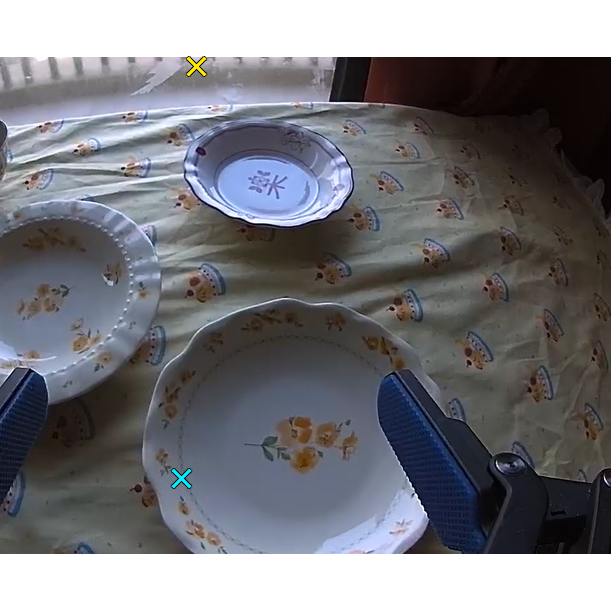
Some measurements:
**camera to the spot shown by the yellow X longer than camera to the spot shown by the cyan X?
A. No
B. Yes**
B

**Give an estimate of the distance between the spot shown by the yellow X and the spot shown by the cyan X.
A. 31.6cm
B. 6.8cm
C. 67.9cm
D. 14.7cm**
C

